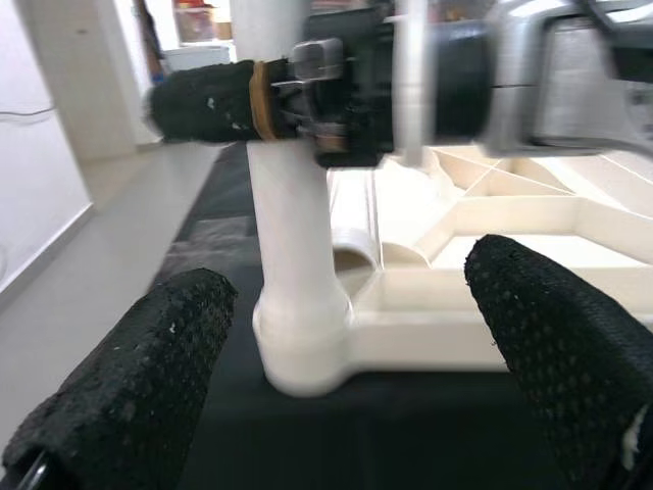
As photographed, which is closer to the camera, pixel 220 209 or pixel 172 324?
pixel 172 324

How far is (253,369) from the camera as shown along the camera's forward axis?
0.766 feet

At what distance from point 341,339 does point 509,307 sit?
0.16 meters

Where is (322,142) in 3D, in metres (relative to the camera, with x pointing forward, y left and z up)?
(0.168, 0.003, 0.041)

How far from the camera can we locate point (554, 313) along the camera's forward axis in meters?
0.07

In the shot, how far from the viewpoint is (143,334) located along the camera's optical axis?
6.7 cm

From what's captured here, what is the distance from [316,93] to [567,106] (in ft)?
0.28

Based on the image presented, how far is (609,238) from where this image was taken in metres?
0.31

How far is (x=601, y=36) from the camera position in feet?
0.41

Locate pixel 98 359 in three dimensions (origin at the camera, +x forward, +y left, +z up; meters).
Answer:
(0.062, 0.035, -0.017)

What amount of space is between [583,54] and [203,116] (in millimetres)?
137

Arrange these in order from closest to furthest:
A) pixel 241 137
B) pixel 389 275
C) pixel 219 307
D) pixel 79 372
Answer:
pixel 79 372 < pixel 219 307 < pixel 241 137 < pixel 389 275

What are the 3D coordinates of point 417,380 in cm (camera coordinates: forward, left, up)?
(23.2, -5.0, -7.6)

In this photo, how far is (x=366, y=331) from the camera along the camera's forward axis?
241 millimetres

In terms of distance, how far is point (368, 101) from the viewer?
14.6 cm

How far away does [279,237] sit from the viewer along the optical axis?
0.691 ft

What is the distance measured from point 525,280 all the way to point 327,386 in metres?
0.17

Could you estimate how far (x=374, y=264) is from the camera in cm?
27.1

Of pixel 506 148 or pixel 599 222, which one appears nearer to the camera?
pixel 506 148

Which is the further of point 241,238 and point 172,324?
point 241,238

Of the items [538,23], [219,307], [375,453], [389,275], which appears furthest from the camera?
[389,275]

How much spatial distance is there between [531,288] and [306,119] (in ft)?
0.36
